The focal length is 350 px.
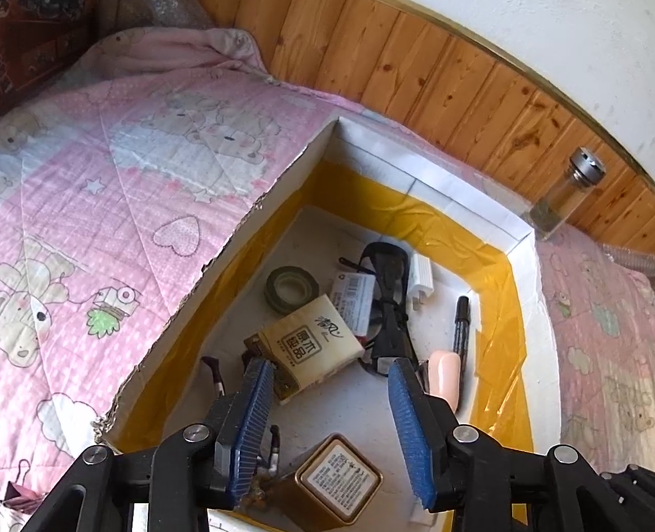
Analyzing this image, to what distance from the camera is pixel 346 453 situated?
189 millimetres

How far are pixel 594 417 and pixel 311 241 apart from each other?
443 millimetres

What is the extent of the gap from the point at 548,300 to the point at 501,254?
0.650 feet

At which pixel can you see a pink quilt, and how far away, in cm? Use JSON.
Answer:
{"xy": [49, 218], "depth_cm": 26.7}

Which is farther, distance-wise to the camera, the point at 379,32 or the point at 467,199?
the point at 379,32

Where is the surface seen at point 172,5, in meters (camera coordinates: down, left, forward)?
(-0.459, 0.269, 0.439)

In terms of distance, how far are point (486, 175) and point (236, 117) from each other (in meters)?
0.469

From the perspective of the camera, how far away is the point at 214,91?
495 millimetres

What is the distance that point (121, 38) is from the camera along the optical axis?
419 mm

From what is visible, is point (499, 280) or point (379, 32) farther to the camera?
point (379, 32)

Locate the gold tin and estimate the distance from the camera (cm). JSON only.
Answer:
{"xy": [337, 484], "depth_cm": 17.2}

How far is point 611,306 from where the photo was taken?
0.522m

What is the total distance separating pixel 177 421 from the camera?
20.8 centimetres

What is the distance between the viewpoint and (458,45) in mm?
472

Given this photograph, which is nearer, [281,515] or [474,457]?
[474,457]

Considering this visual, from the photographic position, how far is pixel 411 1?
0.437 metres

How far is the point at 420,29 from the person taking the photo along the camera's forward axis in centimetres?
46.8

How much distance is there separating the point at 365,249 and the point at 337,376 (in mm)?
135

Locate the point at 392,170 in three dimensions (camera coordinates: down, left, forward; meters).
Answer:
(-0.089, -0.061, 0.312)
